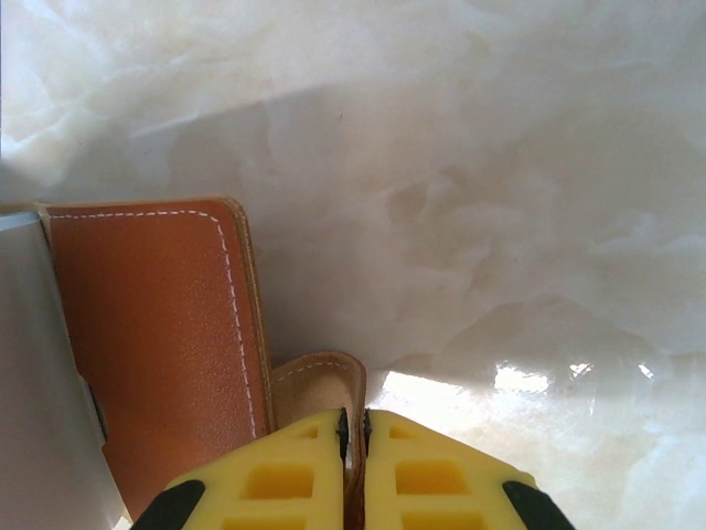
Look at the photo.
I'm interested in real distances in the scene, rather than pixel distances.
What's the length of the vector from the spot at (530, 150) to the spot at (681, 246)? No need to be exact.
Just about 4 cm.
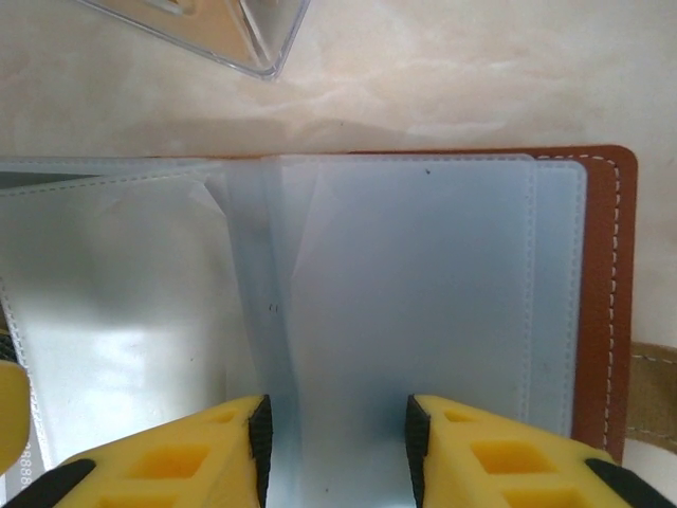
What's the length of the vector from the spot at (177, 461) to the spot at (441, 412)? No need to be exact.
Just about 5 cm.
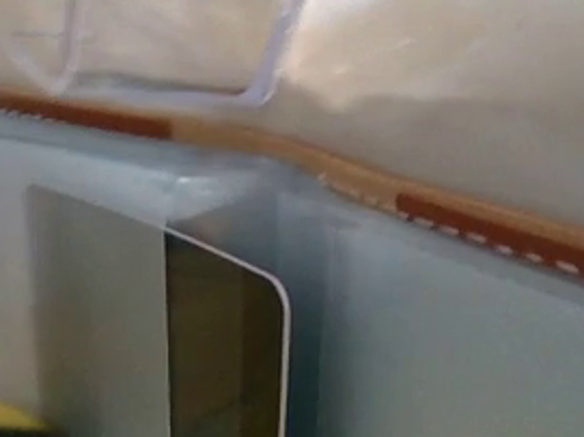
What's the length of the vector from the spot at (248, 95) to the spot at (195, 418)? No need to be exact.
Just about 4 cm.
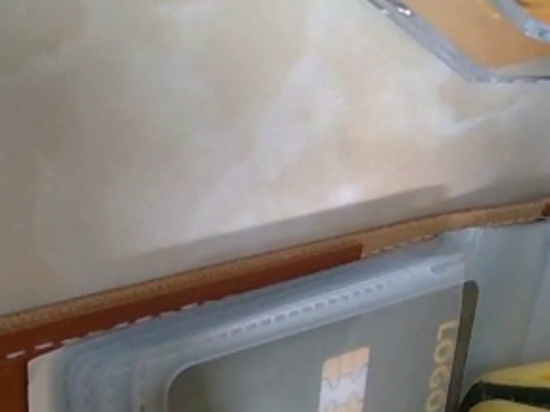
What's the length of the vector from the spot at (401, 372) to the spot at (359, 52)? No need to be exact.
Just about 4 cm.
